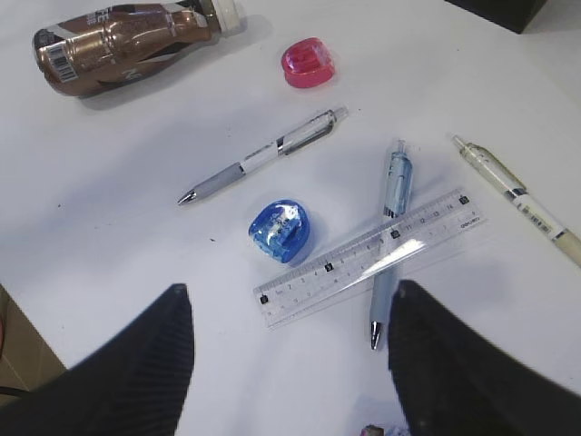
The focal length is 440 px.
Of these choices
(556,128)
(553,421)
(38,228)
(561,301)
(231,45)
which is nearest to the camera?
(553,421)

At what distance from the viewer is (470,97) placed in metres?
0.343

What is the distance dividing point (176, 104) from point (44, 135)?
12.3 centimetres

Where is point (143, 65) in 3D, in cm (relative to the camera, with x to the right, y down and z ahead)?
(-12.5, -11.4, 37.9)

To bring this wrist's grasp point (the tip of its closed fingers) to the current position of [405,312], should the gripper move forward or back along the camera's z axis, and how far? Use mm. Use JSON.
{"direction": "back", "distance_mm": 18}

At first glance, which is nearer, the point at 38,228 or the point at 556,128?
the point at 556,128

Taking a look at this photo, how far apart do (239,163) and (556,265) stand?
0.226 metres

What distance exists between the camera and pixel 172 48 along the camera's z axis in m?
0.378

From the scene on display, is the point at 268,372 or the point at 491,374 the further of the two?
the point at 268,372

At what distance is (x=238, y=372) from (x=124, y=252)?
126 millimetres

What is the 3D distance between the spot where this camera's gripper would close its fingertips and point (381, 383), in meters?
0.185

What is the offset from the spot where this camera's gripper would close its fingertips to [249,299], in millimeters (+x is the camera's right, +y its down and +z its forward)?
(-28, 43, 187)

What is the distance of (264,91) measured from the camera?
37.7 centimetres

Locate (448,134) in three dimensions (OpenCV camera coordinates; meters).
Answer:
(0.117, -0.049, 0.334)

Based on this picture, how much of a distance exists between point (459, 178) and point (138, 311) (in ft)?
0.812

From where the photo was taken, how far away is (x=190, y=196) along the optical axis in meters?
0.339

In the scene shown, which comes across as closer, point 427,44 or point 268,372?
point 268,372

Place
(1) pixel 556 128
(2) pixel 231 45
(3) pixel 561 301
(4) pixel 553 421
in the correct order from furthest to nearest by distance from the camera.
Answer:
(2) pixel 231 45 > (1) pixel 556 128 > (3) pixel 561 301 > (4) pixel 553 421

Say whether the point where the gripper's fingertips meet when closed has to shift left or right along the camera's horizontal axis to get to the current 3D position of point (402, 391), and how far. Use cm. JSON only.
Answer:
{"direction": "right", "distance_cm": 2.8}

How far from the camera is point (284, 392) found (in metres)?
0.282

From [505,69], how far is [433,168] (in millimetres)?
103

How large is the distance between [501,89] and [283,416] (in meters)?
0.281

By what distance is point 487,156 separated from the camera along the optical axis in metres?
0.315

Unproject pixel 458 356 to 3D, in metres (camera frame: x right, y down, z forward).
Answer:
(0.030, 0.028, 0.081)

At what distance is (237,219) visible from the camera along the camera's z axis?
0.333 meters

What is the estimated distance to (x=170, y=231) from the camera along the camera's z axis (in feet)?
1.112

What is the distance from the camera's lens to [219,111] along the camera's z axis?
37.6 cm
